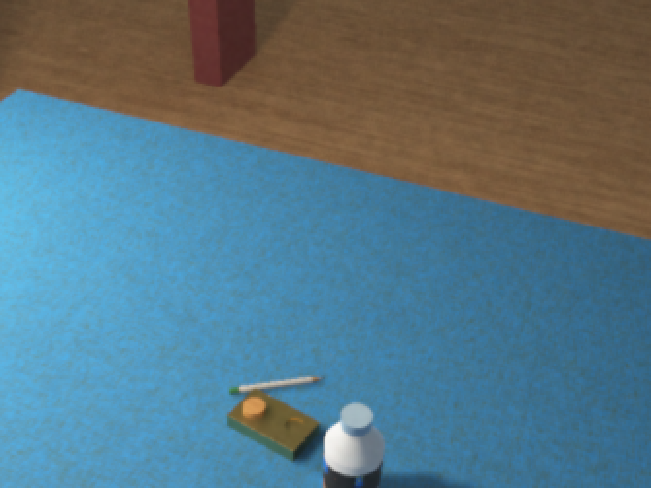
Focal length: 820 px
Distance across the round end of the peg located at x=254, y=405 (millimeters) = 25
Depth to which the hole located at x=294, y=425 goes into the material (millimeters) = 4
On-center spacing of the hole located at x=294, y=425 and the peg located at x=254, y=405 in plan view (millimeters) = 50
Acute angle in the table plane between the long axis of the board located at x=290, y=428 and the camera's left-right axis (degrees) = 34
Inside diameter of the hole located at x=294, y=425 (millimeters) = 21
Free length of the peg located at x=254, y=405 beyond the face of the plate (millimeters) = 8
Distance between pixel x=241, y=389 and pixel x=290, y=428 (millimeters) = 88
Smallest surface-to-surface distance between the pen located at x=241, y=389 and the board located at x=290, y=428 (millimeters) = 9
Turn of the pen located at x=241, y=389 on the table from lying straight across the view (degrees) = 11
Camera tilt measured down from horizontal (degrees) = 37
